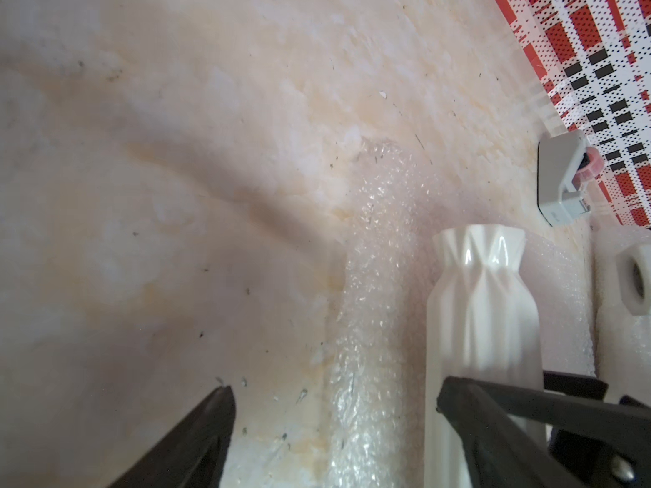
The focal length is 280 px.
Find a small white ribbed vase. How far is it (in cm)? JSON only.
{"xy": [483, 326], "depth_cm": 13.9}
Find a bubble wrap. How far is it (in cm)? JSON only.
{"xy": [408, 201], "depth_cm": 21.2}
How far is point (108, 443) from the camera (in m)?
0.098
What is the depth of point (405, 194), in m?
0.211
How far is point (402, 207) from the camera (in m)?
0.207
